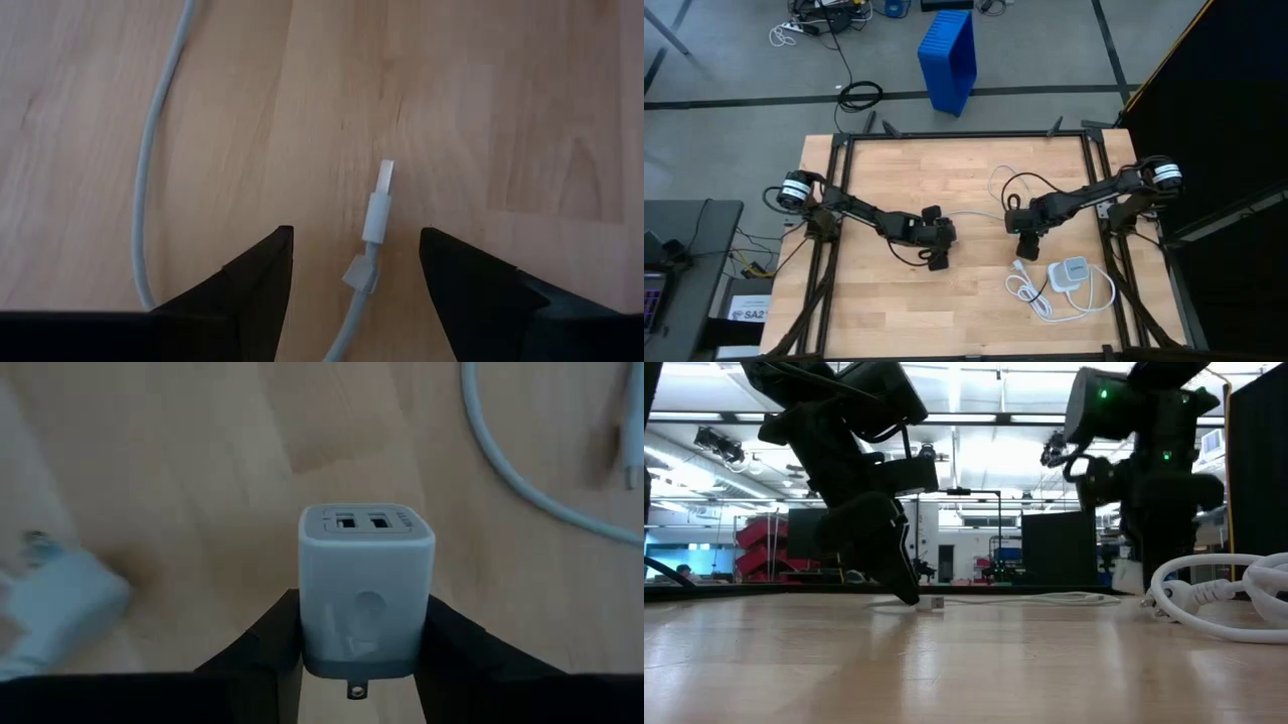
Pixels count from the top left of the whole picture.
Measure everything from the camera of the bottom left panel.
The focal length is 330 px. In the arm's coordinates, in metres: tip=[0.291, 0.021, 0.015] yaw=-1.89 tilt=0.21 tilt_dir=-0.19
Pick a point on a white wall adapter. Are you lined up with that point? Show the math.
White wall adapter: pixel (367, 588)
Spot straight below the gripper: (355, 598)
Gap right in the picture ≈ 0.001 m
Gap up in the picture ≈ 0.013 m
Picture right, in the arm's axes = (cos(yaw), sin(yaw)) = (cos(-1.89), sin(-1.89)) = (-0.314, -0.949)
Picture up, in the arm's axes = (-sin(yaw), cos(yaw)) = (0.949, -0.314)
Move = gap right × picture right + gap up × picture up = 0.001 × (-0.314, -0.949) + 0.013 × (0.949, -0.314) = (0.012, -0.005) m
Target = tip + move = (0.291, 0.021) + (0.012, -0.005) = (0.303, 0.016) m
Distance to move = √(0.012² + (-0.005)²) = 0.013 m
Lined up (within 0.02 m)? 0.013 < 0.02, so yes
